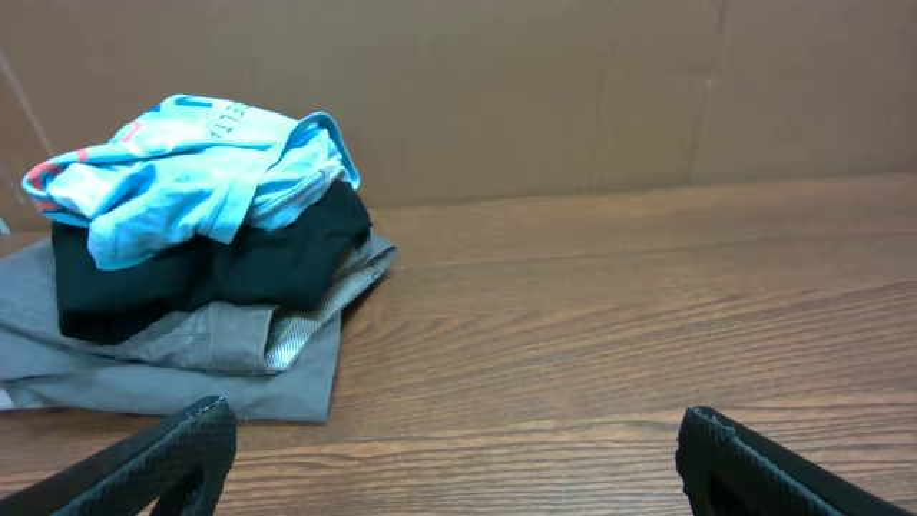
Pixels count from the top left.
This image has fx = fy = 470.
Operator: Still short of the blue fabric at (215,165) after the jaws advance 360 mm straight ahead? Write 1 for yes and 0 for no.
Robot: 0
Operator: How far forward, along the gripper's axis, is the black garment at (272,270) from the tips of the jaws? Give it in millimeters. A rough figure will do. Tell me briefly.
Robot: Something like 210 mm.
Operator: For alignment with the black garment at (272,270), is a left correction of the hand required? Write 1 for yes and 0 for no.
Robot: 1
